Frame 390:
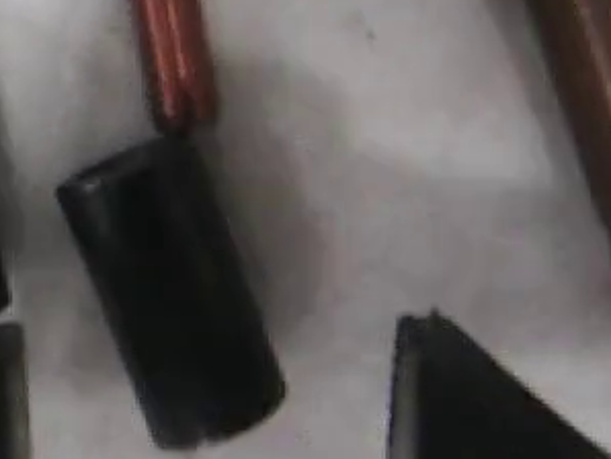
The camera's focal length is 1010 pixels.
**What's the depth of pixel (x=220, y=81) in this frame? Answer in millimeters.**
135

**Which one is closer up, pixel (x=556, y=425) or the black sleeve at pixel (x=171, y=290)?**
pixel (x=556, y=425)

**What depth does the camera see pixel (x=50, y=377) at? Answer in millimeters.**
139

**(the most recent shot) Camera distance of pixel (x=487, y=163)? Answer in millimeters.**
143

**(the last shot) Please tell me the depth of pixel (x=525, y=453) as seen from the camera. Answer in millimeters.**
89

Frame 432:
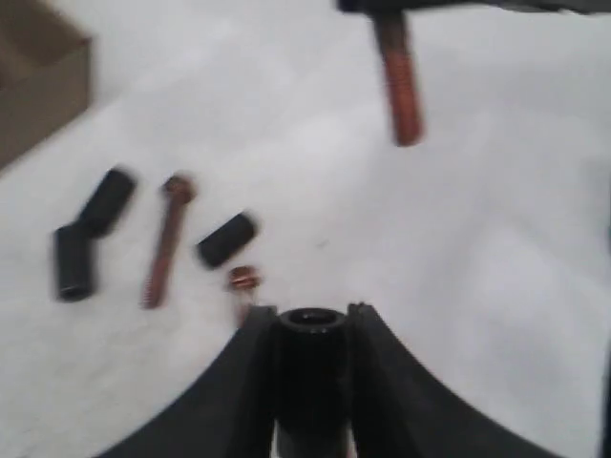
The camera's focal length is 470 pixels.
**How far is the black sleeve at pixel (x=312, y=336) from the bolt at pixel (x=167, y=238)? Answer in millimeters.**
199

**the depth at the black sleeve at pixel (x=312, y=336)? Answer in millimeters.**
99

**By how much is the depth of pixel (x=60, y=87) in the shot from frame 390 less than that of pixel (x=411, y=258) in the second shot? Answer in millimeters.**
214

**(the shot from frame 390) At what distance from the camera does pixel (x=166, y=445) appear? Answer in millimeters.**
128

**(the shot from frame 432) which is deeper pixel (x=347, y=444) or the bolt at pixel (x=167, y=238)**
bolt at pixel (x=167, y=238)

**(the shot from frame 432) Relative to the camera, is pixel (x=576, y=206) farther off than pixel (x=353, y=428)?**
yep

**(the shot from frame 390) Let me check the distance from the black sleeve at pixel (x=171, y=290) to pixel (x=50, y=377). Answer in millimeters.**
28

